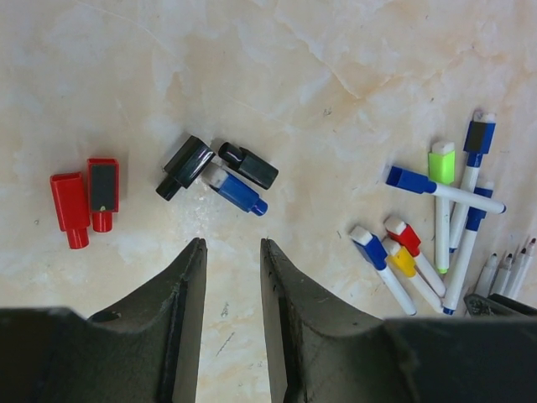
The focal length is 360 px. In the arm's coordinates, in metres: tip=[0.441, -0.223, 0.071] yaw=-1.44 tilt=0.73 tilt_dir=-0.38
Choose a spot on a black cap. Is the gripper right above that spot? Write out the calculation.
Black cap: pixel (240, 159)
Where the gripper would land: (193, 214)
Gap right in the image: about 0.021 m
Gap up in the image: about 0.031 m
Image right, in the arm's axes = (cos(yaw), sin(yaw)) = (cos(-1.44), sin(-1.44)) = (0.130, -0.991)
Image up, in the arm's axes = (-sin(yaw), cos(yaw)) = (0.991, 0.130)
Move = gap right * image right + gap up * image up = 0.021 * (0.130, -0.991) + 0.031 * (0.991, 0.130) = (0.033, -0.017) m
Goal = tip + move = (0.441, -0.223) + (0.033, -0.017) = (0.474, -0.240) m
Distance to move = sqrt(0.033^2 + (-0.017)^2) = 0.037 m
Lined up (within 0.02 m)? 0.037 >= 0.02, so no
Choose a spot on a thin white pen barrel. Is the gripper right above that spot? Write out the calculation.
Thin white pen barrel: pixel (425, 268)
Where the gripper would land: (193, 214)
Gap right in the image: about 0.185 m
Gap up in the image: about -0.064 m
Image right, in the arm's axes = (cos(yaw), sin(yaw)) = (cos(-1.44), sin(-1.44)) = (0.130, -0.991)
Image up, in the arm's axes = (-sin(yaw), cos(yaw)) = (0.991, 0.130)
Move = gap right * image right + gap up * image up = 0.185 * (0.130, -0.991) + (-0.064) * (0.991, 0.130) = (-0.039, -0.192) m
Goal = tip + move = (0.441, -0.223) + (-0.039, -0.192) = (0.402, -0.415) m
Distance to move = sqrt((-0.039)^2 + (-0.192)^2) = 0.196 m
Lined up (within 0.02 m)? 0.196 >= 0.02, so no
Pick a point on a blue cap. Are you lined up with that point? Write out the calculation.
Blue cap: pixel (405, 180)
Where the gripper would land: (193, 214)
Gap right in the image: about 0.142 m
Gap up in the image: about 0.012 m
Image right, in the arm's axes = (cos(yaw), sin(yaw)) = (cos(-1.44), sin(-1.44)) = (0.130, -0.991)
Image up, in the arm's axes = (-sin(yaw), cos(yaw)) = (0.991, 0.130)
Move = gap right * image right + gap up * image up = 0.142 * (0.130, -0.991) + 0.012 * (0.991, 0.130) = (0.030, -0.139) m
Goal = tip + move = (0.441, -0.223) + (0.030, -0.139) = (0.471, -0.362) m
Distance to move = sqrt(0.030^2 + (-0.139)^2) = 0.142 m
Lined up (within 0.02 m)? 0.142 >= 0.02, so no
